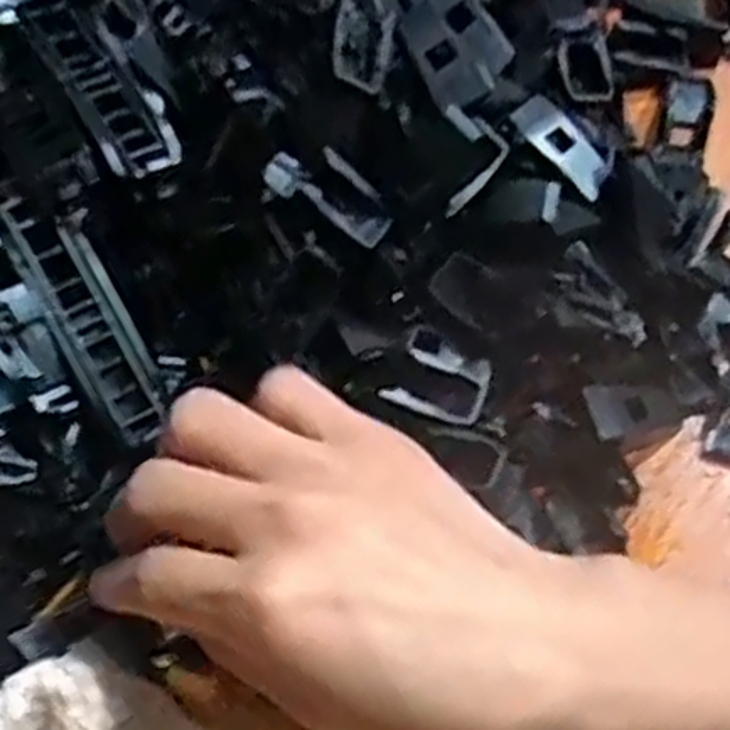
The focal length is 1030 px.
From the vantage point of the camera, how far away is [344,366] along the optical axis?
12.38 inches

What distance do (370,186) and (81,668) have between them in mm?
165

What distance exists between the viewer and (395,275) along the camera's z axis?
1.088 ft

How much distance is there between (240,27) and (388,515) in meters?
0.174

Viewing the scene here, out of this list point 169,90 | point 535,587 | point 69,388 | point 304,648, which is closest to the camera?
point 304,648

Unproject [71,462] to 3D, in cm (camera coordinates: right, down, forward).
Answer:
(-8.4, 2.9, 30.0)

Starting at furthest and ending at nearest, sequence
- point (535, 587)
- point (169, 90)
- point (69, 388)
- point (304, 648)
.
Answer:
point (169, 90), point (69, 388), point (535, 587), point (304, 648)

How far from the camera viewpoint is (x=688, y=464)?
32.5cm

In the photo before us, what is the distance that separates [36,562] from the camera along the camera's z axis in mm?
312

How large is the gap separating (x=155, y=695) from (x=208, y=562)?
6.6 cm

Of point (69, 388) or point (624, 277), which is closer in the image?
point (69, 388)

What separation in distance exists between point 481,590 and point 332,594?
3.5cm

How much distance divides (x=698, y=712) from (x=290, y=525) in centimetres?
10.7

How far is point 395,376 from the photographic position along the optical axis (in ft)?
1.026

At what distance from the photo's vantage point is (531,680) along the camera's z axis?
0.224 meters

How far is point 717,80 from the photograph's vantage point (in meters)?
0.399

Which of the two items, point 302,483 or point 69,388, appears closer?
point 302,483

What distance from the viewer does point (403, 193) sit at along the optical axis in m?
0.328

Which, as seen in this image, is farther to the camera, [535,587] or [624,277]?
[624,277]

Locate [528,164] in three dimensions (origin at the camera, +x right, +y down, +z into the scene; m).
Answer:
(0.052, -0.062, 0.341)

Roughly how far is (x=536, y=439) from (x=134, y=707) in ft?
0.475

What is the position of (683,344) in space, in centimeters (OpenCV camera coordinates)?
(10.1, -0.6, 32.8)

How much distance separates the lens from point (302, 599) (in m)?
0.216
